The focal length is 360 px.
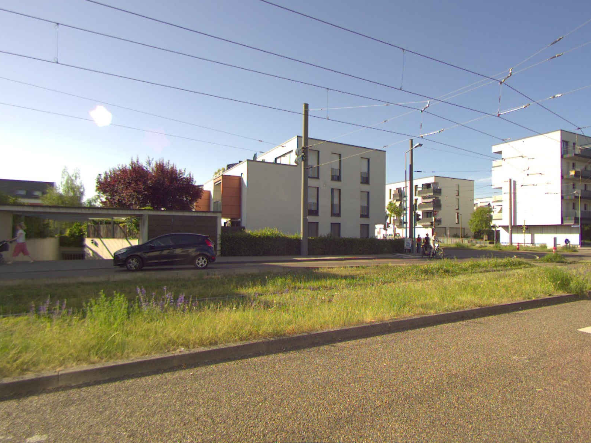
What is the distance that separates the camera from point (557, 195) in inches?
2019

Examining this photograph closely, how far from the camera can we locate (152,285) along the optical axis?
9366 millimetres

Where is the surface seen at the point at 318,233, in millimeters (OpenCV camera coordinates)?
(1651, 835, 25700)

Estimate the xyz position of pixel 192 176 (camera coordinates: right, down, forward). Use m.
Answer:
(-8.04, -3.38, 28.93)

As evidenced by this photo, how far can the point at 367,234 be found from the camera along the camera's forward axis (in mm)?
28368

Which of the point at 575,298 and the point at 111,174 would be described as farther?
the point at 111,174

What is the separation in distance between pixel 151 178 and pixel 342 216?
50.6 ft

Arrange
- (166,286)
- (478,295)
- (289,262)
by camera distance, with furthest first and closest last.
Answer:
(289,262), (166,286), (478,295)

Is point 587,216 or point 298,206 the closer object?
point 298,206

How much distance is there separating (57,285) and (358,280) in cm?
807

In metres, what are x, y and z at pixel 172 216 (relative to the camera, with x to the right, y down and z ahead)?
(-7.01, -0.29, 21.15)

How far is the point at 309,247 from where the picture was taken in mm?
25271

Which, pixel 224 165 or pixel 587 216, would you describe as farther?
pixel 587 216

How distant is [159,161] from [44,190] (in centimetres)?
4556

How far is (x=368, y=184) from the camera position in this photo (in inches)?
1296

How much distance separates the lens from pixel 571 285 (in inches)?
311

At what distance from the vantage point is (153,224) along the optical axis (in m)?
20.7

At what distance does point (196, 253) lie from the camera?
15.2 meters

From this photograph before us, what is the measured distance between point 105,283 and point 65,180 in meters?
50.7

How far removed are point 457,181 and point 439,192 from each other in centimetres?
600

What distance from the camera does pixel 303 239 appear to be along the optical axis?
80.3 ft

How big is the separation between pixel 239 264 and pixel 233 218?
1428 centimetres

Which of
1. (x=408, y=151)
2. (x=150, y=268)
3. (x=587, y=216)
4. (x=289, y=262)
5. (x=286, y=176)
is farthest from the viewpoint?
(x=587, y=216)
